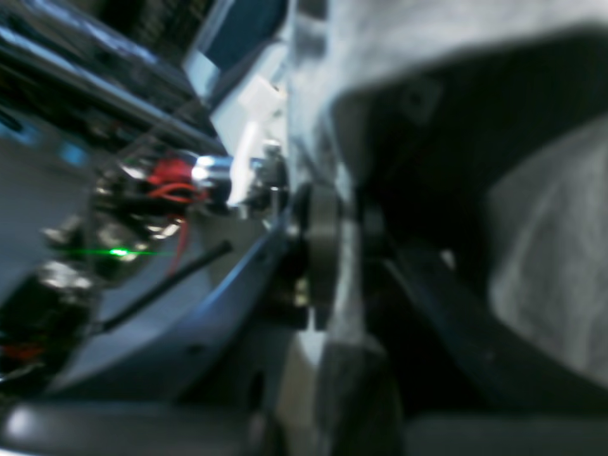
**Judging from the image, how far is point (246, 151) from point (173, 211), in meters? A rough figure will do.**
Looks like 0.09 meters.

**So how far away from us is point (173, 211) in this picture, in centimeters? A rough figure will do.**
Close to 32 centimeters.

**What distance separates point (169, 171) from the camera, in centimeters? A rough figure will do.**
Estimated at 31 centimeters.

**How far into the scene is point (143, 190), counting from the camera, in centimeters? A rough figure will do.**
Point (143, 190) sits about 32 centimeters away.

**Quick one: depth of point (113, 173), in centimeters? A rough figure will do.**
That's 32 centimeters.

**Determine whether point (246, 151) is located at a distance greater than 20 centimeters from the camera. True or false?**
true

